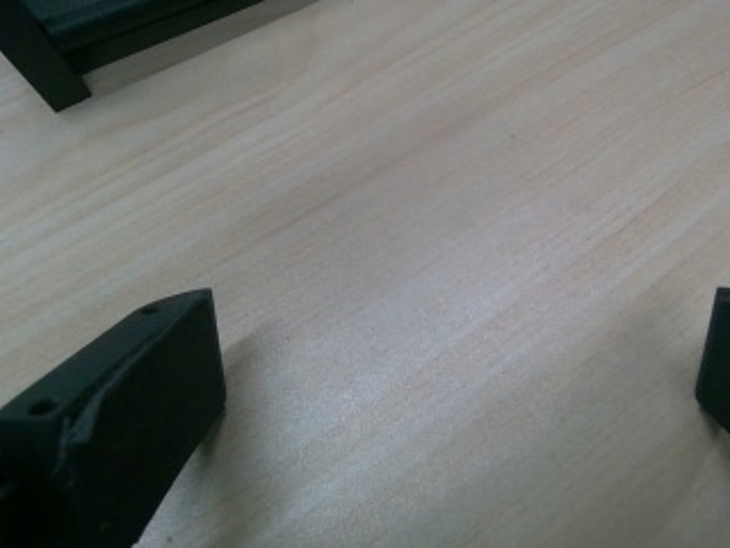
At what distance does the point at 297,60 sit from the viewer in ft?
0.472

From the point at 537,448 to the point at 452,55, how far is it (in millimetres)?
108

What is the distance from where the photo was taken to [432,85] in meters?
0.136

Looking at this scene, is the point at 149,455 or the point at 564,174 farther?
the point at 564,174

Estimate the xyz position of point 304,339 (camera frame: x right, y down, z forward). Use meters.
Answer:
(-0.013, 0.014, 0.107)

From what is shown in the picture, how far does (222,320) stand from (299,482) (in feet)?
0.125

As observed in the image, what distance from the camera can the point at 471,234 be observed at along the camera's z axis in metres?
0.114

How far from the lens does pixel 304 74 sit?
14.1 cm

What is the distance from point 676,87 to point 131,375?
0.147m

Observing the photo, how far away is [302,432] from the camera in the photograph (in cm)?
9.8

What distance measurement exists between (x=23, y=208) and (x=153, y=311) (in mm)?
74

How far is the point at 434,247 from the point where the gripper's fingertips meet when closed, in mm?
14

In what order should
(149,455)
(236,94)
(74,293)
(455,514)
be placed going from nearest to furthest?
1. (149,455)
2. (455,514)
3. (74,293)
4. (236,94)

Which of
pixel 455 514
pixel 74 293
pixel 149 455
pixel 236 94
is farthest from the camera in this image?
pixel 236 94

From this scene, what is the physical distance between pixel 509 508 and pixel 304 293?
0.060m

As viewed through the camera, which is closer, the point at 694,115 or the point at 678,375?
the point at 678,375

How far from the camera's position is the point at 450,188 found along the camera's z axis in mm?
120

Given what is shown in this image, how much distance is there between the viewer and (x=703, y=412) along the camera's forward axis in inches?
3.64

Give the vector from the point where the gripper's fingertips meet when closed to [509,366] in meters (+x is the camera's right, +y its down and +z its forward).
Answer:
(0.010, 0.012, -0.012)

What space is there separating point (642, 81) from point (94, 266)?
5.86 inches

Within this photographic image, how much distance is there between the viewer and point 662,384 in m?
0.095

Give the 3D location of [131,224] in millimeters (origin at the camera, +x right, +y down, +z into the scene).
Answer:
(-55, -12, 123)

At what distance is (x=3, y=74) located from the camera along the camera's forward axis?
0.149m

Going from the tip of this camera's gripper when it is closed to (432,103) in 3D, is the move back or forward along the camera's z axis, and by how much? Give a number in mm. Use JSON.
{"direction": "forward", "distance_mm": 21}

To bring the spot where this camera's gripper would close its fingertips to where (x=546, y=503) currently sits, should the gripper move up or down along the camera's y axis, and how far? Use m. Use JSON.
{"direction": "down", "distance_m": 0.035}

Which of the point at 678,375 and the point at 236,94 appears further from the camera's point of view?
the point at 236,94

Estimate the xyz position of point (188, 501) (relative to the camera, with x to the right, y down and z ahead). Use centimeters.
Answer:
(-3.3, 4.2, 9.5)
